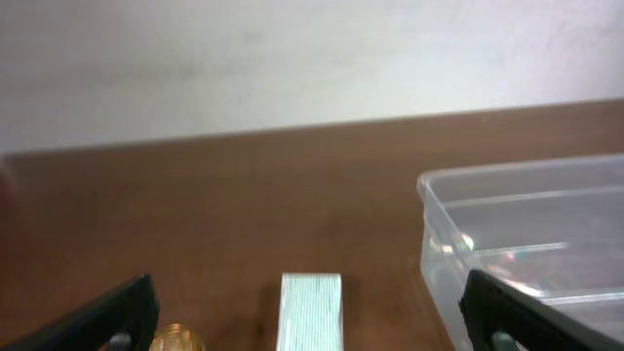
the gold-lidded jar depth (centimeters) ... 20.5
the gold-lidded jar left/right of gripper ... left
